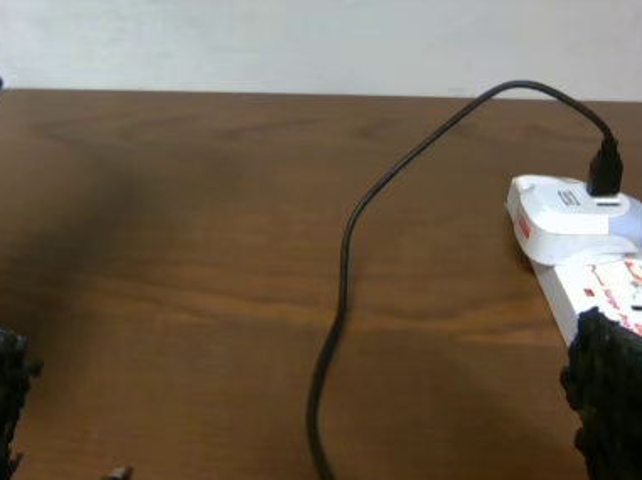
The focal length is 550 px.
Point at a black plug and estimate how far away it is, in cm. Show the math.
Position in the image: (607, 165)
Opposite edges: (601, 196), (611, 139)
Size in the image = √((611 − 601)² + (196 − 139)²) = 58 px
Physical size ≈ 3.4 cm
Distance from the camera = focal length × physical size ÷ size in the image = 550 × 3.4 ÷ 58 = 32.2 cm
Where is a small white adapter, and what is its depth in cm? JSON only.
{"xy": [580, 231], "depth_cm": 31.6}
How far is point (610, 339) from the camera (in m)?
0.084
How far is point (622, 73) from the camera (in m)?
0.575
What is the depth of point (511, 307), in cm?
33.1
